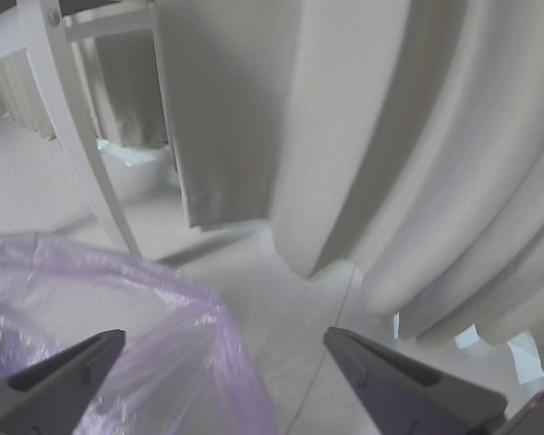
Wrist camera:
Q1. depth of the spot at (353,171)
A1. 22 cm.

Q2. How far is the spot at (325,196) from me, looking through this camera?
A2. 26 cm.

Q3. Need to know the nearer one: the spot at (260,290) or the spot at (337,69).
A3. The spot at (337,69).

Q4. Does the spot at (398,268) fall at a range of less than 10 cm from the camera? Write 1 for yes and 0 for no.
A4. 0

Q5. is the spot at (361,34) closer than 40 cm to the camera
Write 1 for yes and 0 for no.
A5. 1

Q6. Can you measure the spot at (260,290) to the spot at (353,171)?
A6. 24 cm.

Q7. How far away from the viewer does the spot at (98,298) sit?
A7. 29 cm.

